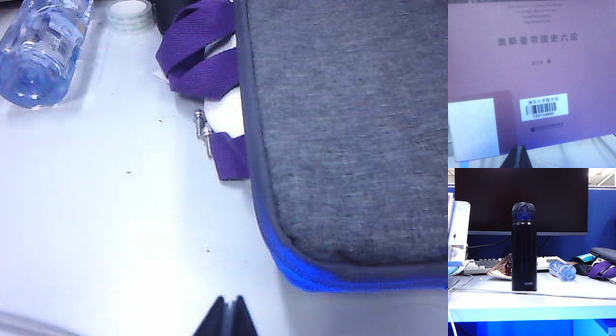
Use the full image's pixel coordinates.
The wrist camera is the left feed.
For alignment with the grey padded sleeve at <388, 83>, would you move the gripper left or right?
right
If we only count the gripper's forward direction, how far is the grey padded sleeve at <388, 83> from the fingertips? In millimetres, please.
169 mm
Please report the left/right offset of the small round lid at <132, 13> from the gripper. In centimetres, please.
13.9 cm to the left
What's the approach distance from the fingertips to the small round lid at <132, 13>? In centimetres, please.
37.3 cm
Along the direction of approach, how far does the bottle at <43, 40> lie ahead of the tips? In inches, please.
9.8 in
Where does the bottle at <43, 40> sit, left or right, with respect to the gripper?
left
